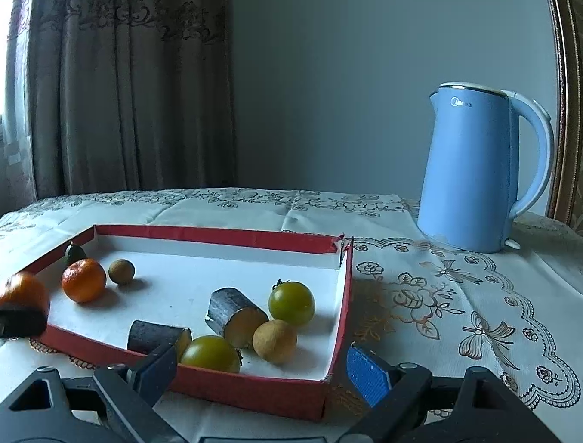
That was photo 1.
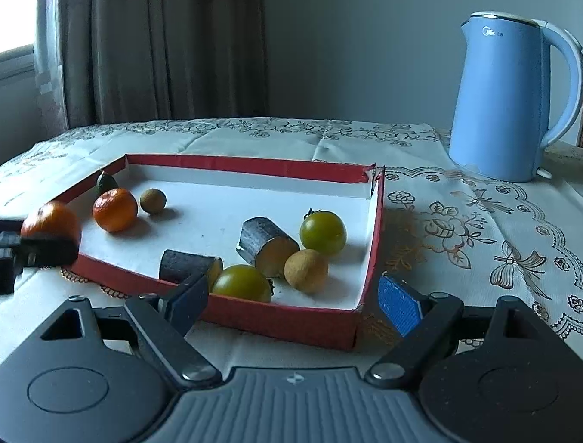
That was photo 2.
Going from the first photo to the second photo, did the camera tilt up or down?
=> down
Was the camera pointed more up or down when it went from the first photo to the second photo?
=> down
